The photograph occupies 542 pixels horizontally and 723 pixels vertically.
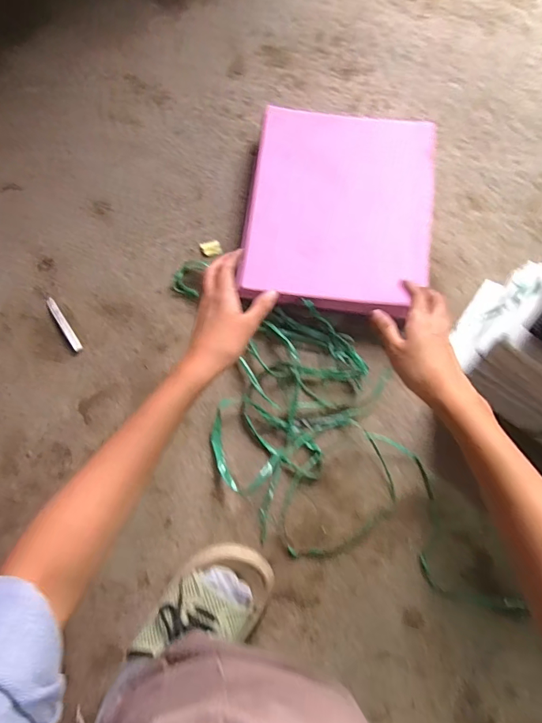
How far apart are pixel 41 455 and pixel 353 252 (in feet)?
1.615

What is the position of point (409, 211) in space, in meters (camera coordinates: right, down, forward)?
(0.187, -0.203, 0.543)

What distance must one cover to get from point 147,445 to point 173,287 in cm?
31.0

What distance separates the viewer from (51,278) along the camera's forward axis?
575 millimetres

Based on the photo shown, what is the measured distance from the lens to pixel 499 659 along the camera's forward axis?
1.587ft

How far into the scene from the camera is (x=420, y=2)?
0.704 meters

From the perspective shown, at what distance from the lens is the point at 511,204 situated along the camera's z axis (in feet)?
2.033

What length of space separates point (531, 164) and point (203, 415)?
645 millimetres

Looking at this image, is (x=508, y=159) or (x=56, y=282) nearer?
(x=56, y=282)

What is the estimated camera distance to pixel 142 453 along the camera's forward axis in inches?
12.52

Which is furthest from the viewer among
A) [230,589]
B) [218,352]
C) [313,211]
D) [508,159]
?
[508,159]

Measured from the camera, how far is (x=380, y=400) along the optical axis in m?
0.554

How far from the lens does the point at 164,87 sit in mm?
657

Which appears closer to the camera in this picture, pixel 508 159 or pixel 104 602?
pixel 104 602

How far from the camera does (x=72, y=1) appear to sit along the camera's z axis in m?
0.686

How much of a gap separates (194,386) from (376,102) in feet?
1.979

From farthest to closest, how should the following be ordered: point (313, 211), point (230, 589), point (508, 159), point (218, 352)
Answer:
point (508, 159)
point (313, 211)
point (230, 589)
point (218, 352)

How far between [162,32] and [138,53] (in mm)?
60

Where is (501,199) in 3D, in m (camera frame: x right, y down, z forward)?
(0.358, -0.251, 0.621)

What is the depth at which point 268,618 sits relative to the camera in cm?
48.8

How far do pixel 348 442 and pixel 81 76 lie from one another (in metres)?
0.724

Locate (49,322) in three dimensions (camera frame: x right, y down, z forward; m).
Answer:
(-0.310, -0.054, 0.560)
